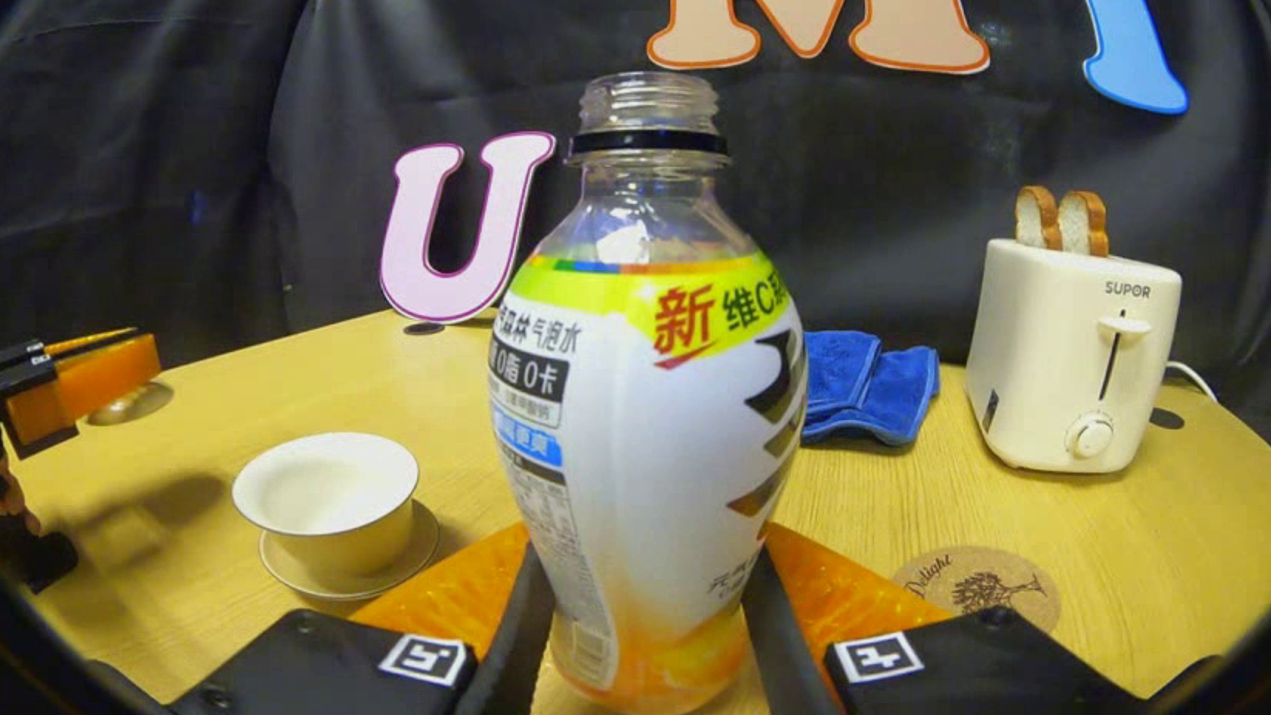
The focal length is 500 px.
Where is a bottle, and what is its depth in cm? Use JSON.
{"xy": [649, 331], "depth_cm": 7.7}
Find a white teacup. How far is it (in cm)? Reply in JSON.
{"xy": [326, 490], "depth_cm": 19.0}
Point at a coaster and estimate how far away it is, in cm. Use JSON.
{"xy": [362, 586], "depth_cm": 16.4}
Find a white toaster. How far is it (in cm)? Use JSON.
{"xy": [1075, 312], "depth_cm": 25.1}
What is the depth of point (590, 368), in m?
0.08
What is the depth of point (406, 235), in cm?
76.7
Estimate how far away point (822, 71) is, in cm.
50.8
